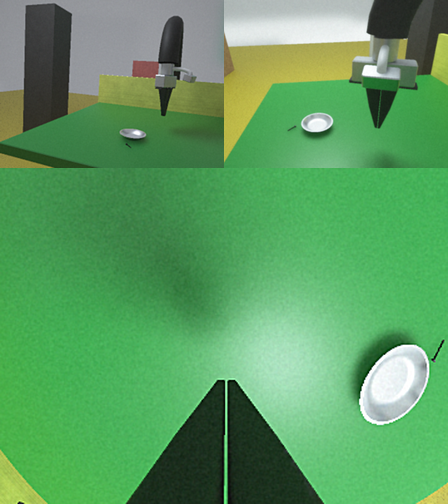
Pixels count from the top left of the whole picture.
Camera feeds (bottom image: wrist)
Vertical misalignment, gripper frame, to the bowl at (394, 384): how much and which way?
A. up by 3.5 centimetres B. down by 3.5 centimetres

B.

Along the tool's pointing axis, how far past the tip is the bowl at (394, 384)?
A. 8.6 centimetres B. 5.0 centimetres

B.

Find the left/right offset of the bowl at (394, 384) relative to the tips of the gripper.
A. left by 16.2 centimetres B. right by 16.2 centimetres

B.

